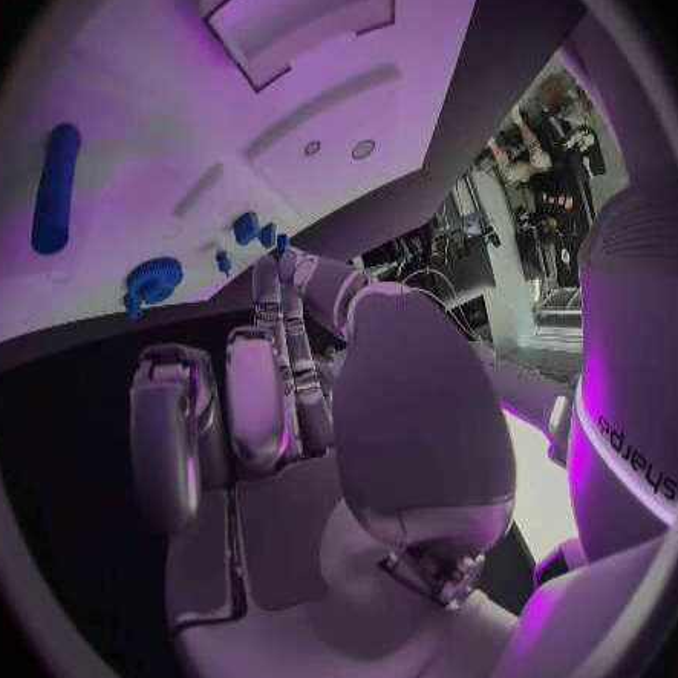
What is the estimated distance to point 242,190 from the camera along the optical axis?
0.135m

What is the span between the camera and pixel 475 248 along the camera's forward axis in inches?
48.30

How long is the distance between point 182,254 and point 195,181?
8.9 cm

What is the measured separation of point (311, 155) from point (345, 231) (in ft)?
0.766

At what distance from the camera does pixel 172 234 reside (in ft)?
0.429

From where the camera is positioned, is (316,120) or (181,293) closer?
(316,120)

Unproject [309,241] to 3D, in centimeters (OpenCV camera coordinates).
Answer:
(-4.8, -12.8, 32.0)

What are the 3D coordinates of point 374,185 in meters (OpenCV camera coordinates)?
(0.044, -0.154, 0.229)

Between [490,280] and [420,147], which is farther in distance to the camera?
[490,280]

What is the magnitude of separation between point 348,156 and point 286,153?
0.060 metres

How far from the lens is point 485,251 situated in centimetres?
118.3

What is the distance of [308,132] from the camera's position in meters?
0.109

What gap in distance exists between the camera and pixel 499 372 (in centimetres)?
38.1

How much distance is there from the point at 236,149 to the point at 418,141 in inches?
6.90

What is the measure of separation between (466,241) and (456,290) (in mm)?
303

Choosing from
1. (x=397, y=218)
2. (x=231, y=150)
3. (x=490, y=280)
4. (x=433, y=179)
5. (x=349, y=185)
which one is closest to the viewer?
(x=231, y=150)

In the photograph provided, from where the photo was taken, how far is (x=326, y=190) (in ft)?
0.637

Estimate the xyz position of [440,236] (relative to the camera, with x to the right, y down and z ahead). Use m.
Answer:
(0.706, -0.573, 1.265)

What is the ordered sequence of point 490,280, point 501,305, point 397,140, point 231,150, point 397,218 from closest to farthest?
point 231,150
point 397,140
point 397,218
point 490,280
point 501,305

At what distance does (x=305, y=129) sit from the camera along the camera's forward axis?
106 mm

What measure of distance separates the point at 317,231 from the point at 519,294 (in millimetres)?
3218

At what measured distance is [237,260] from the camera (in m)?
0.252

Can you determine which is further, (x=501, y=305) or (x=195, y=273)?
(x=501, y=305)
